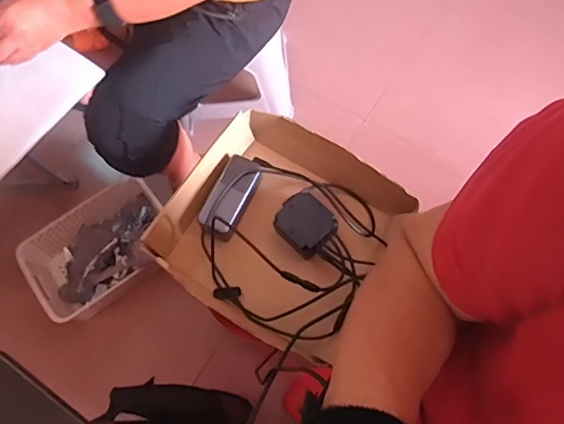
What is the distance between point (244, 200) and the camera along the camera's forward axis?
79.6cm

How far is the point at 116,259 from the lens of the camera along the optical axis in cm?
108.1

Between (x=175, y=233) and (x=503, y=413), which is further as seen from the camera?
(x=175, y=233)

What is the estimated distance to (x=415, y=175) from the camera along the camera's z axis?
49.63 inches

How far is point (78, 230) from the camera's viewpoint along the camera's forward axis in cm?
114.1

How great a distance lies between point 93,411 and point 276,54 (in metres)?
0.878

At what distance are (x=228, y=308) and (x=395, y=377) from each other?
0.502 meters

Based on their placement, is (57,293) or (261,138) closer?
(261,138)

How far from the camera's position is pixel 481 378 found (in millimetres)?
326

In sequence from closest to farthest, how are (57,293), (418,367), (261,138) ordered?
(418,367) → (261,138) → (57,293)

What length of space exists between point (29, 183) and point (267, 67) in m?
0.593

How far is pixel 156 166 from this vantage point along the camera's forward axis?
0.898 meters

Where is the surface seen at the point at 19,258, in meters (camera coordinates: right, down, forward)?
(-0.537, 0.095, 1.044)

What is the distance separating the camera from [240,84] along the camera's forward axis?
4.211 feet

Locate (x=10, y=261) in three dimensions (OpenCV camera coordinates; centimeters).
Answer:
(-57.7, 10.6, 108.3)

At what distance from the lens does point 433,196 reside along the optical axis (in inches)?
48.66

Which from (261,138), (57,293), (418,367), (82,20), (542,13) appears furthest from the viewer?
(542,13)

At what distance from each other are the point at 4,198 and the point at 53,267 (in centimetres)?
18.0

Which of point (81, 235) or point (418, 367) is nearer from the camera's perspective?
point (418, 367)

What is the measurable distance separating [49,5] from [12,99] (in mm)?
162

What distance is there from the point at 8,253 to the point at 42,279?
0.287ft

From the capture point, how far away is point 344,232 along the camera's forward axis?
2.526 ft

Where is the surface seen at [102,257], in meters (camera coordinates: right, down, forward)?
(-0.379, 0.096, 1.075)
